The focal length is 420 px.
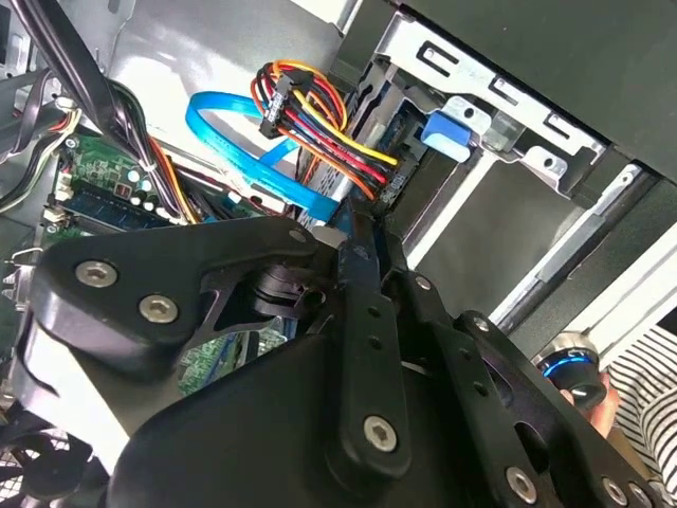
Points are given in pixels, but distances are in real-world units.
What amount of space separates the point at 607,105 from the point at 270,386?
0.123 m

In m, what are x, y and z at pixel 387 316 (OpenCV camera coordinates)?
(0.011, 0.014, 0.091)

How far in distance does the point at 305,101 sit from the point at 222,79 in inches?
6.27

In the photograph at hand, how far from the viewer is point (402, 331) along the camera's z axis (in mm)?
115

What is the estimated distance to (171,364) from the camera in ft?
0.231

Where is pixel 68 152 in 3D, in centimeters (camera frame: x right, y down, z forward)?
(-17.8, -6.6, 27.5)

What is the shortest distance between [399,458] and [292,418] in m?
0.018

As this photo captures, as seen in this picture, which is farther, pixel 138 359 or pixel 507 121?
pixel 507 121

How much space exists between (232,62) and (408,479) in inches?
10.62

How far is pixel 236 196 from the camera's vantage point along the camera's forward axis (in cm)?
25.2

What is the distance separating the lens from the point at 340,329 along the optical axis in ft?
0.274

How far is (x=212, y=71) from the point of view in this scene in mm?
272

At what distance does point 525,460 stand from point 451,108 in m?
0.104

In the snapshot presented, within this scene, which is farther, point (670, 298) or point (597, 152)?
point (670, 298)

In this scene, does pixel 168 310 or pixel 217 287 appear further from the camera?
pixel 217 287

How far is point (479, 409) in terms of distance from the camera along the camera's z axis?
78mm

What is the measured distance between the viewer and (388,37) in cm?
11.5

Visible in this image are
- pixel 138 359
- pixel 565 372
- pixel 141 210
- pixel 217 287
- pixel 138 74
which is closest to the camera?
pixel 138 359

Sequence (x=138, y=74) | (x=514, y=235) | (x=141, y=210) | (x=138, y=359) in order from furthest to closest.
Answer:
1. (x=141, y=210)
2. (x=138, y=74)
3. (x=514, y=235)
4. (x=138, y=359)

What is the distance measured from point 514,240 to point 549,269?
40mm

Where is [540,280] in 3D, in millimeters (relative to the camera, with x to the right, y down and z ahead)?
(79, 11, 163)

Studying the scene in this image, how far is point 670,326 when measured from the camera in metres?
0.622

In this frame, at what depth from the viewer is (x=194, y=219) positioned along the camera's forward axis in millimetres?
253
